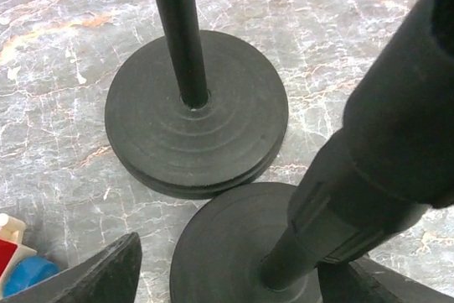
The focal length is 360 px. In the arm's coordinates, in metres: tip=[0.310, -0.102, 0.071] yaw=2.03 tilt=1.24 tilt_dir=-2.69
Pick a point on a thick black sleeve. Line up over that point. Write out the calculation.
Thick black sleeve: pixel (442, 105)
Spot straight below the gripper: (228, 262)
Offset right in the image ≈ 0.026 m
Offset up in the image ≈ -0.008 m, after correcting for the viewing angle (in raw pixels, the point is above the landing spot)
Image right, in the arm's axes = (cos(yaw), sin(yaw)) = (cos(2.03), sin(2.03)) = (-0.443, 0.896)
Image up, in the arm's axes = (-sin(yaw), cos(yaw)) = (-0.896, -0.443)
Move = offset right · image right + offset up · image up = 0.026 · (-0.443, 0.896) + (-0.008) · (-0.896, -0.443) = (-0.004, 0.027) m
Target = tip + move = (0.310, -0.102) + (-0.004, 0.027) = (0.306, -0.075) m
Length of the move = √((-0.004)² + 0.027²) = 0.027 m
Lined up before moving (within 0.02 m)? 0.027 ≥ 0.02, so no
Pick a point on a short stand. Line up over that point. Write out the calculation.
Short stand: pixel (250, 289)
Spot straight below the gripper: (228, 262)
Offset right in the image ≈ 0.011 m
Offset up in the image ≈ -0.013 m
Image right, in the arm's axes = (cos(yaw), sin(yaw)) = (cos(2.03), sin(2.03)) = (-0.443, 0.896)
Image up, in the arm's axes = (-sin(yaw), cos(yaw)) = (-0.896, -0.443)
Move = offset right · image right + offset up · image up = 0.011 · (-0.443, 0.896) + (-0.013) · (-0.896, -0.443) = (0.007, 0.016) m
Target = tip + move = (0.310, -0.102) + (0.007, 0.016) = (0.317, -0.086) m
Length of the move = √(0.007² + 0.016²) = 0.017 m
Lined up before moving (within 0.02 m)? 0.017 < 0.02, so yes
